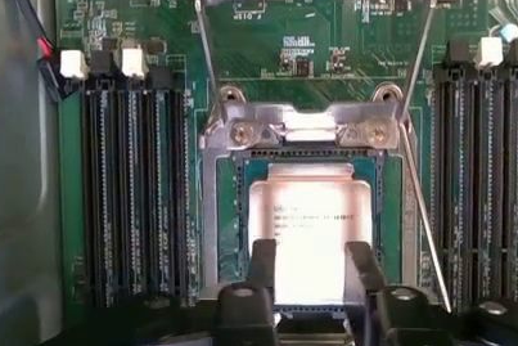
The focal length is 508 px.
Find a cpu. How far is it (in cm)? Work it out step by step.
Location: (305, 216)
Opposite edges: (309, 163), (309, 304)
Size in the image = 304 - 163 = 141 px
Actual size ~ 5.0 cm
Depth = focal length * actual size / size in the image = 508 * 5.0 / 141 = 18.0 cm
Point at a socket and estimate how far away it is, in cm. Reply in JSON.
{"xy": [224, 189], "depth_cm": 18.2}
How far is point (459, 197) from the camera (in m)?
0.178
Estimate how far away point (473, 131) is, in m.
0.176
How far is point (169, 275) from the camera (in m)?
0.186
